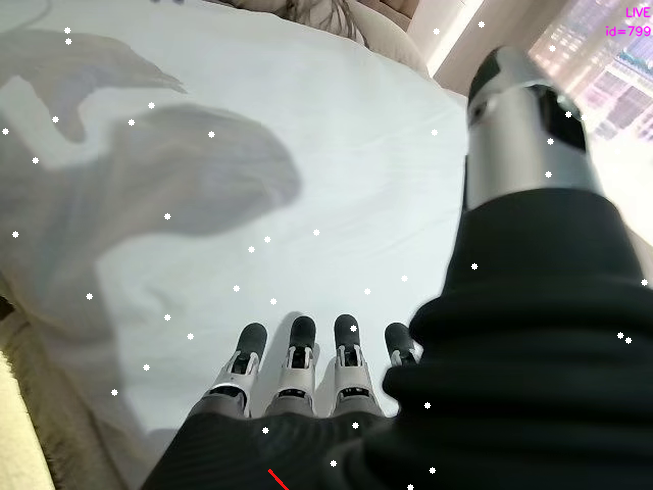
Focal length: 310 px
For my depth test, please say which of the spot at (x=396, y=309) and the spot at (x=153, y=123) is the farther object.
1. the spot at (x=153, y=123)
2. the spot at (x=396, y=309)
1
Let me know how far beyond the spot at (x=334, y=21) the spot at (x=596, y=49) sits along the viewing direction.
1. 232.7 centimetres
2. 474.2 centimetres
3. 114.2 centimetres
3
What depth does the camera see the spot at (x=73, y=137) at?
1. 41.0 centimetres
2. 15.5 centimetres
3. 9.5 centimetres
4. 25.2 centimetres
4
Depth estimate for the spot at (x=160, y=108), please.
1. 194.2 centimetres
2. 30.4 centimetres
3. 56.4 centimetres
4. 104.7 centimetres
2
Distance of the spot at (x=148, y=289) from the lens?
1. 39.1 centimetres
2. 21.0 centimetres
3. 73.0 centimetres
2
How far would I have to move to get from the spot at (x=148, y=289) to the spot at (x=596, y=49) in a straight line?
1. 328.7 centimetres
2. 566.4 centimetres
1
